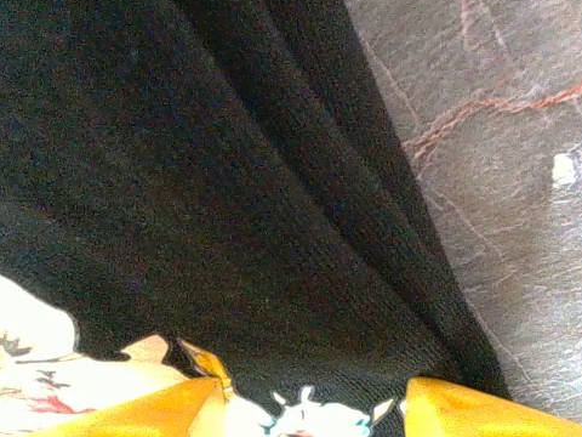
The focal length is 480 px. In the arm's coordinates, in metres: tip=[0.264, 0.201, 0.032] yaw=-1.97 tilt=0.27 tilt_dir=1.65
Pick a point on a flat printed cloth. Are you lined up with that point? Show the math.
Flat printed cloth: at (164, 115)
Going straight down, the gripper lands at: (319, 386)
Gap right in the picture ≈ -0.024 m
Gap up in the picture ≈ 0.055 m
Picture right, in the arm's axes = (cos(yaw), sin(yaw)) = (cos(-1.97), sin(-1.97)) = (-0.389, -0.921)
Picture up, in the arm's axes = (-sin(yaw), cos(yaw)) = (0.921, -0.389)
Move = gap right · picture right + gap up · picture up = -0.024 · (-0.389, -0.921) + 0.055 · (0.921, -0.389) = (0.060, 0.001) m
Goal = tip + move = (0.264, 0.201) + (0.060, 0.001) = (0.324, 0.202) m
Length of the move = √(0.060² + 0.001²) = 0.060 m
Lined up (within 0.02 m)? 0.060 ≥ 0.02, so no
